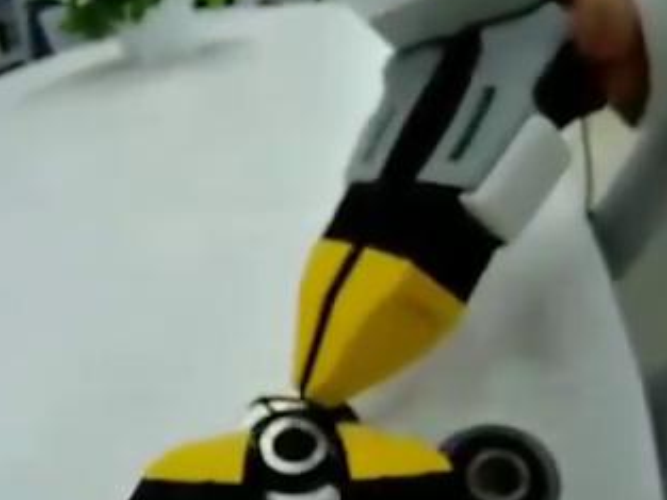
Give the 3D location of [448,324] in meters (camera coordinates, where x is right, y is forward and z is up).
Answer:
(0.032, 0.122, -0.021)

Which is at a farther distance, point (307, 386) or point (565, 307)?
point (565, 307)

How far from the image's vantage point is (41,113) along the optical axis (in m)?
0.503

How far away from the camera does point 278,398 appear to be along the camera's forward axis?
0.464 ft

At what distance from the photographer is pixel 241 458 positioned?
9.7 centimetres

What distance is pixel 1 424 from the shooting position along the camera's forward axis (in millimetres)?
137

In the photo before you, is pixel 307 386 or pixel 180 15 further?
pixel 180 15

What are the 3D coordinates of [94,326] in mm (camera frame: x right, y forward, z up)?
(-110, 188, -37)

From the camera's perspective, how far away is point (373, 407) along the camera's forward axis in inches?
6.24

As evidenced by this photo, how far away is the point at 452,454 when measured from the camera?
0.121 metres

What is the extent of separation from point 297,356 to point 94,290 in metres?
0.129

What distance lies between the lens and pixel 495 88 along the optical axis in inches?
4.61

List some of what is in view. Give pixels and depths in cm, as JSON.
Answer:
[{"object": "small metal wheel", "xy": [295, 452], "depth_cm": 12.3}]

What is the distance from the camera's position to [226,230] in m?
0.256

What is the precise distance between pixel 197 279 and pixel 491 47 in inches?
6.68

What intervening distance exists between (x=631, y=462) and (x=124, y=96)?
2.049 feet

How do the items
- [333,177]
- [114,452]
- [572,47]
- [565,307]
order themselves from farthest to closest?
[333,177]
[565,307]
[114,452]
[572,47]

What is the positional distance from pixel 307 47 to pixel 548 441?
75.2cm
